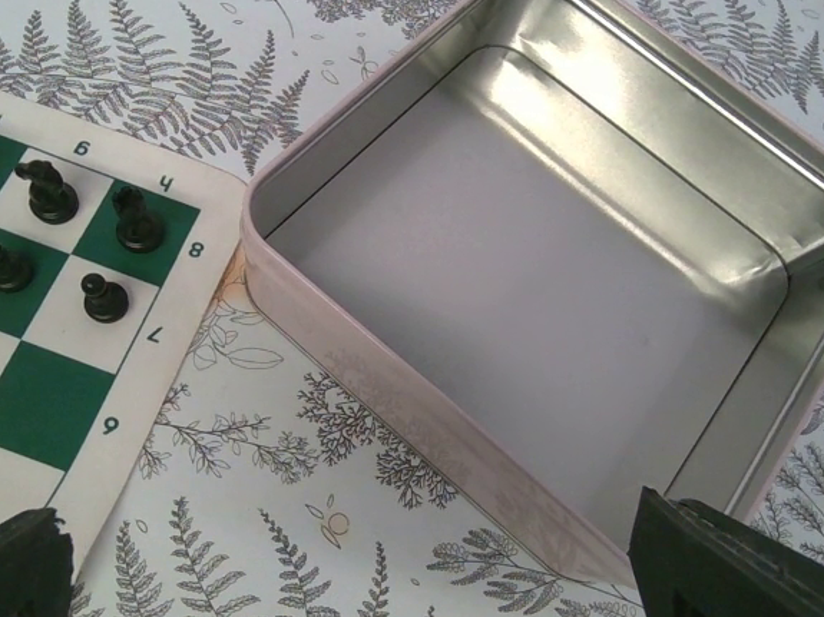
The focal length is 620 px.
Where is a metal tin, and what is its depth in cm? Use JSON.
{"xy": [566, 254], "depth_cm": 26.6}
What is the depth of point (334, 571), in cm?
21.2
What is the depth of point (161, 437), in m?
0.219
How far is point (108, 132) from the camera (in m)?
0.254
